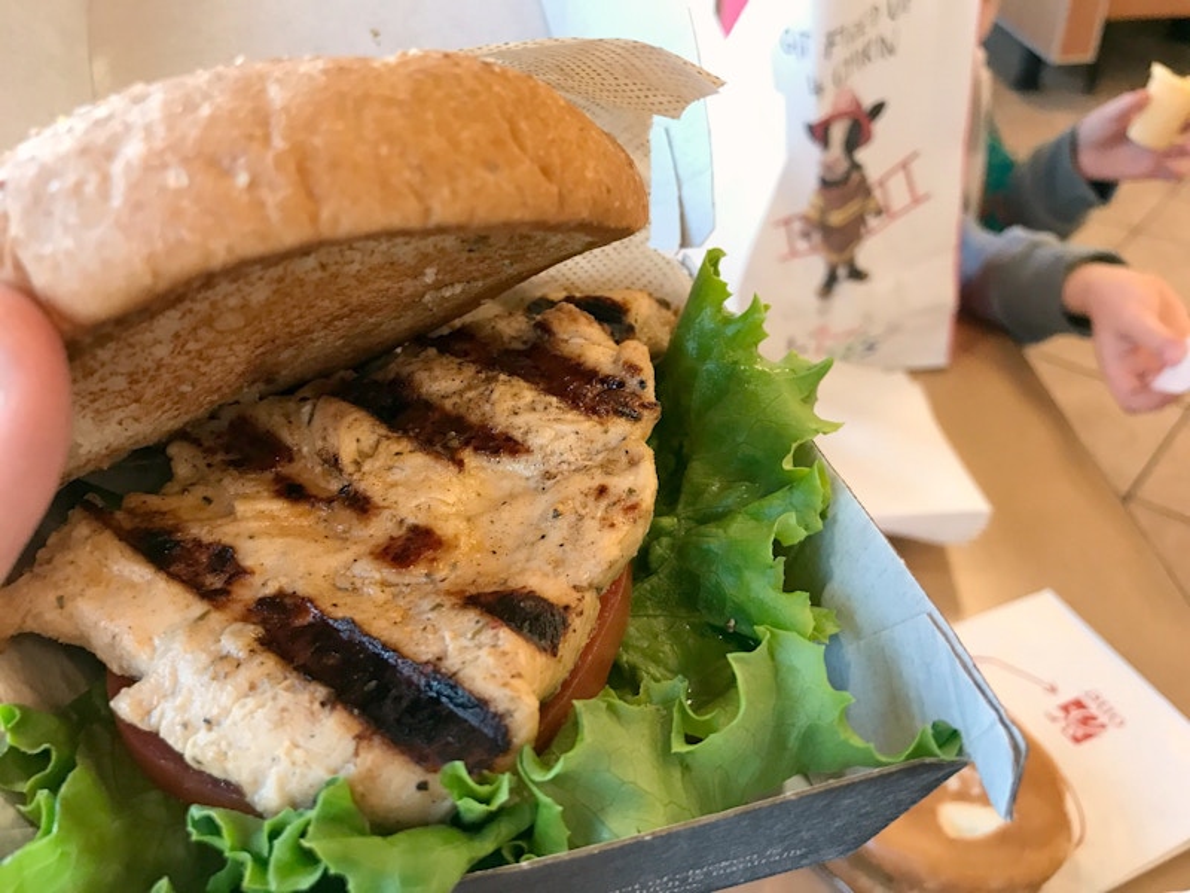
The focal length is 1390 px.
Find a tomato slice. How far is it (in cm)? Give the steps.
Position in the image: (591, 658)
Edge pixels: (539, 750), (631, 567)
Span in pixels = √((631 − 539)² + (750 − 567)²) = 205 px
Real span ≈ 3.7 cm
Distance from the camera = focal length × real span ÷ span in pixels = 1390 × 3.7 ÷ 205 = 25.1 cm
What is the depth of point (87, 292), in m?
0.20
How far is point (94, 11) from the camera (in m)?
0.34
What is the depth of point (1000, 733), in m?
0.23
